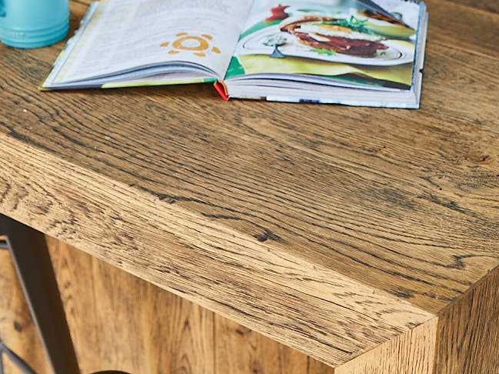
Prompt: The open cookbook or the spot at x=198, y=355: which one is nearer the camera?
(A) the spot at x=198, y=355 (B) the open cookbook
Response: B

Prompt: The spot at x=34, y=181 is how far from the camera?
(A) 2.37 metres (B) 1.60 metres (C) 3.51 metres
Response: B

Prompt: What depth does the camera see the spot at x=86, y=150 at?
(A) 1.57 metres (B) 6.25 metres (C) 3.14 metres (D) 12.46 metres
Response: A

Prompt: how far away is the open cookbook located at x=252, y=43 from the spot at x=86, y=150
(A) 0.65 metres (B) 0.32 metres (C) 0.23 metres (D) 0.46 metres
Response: C

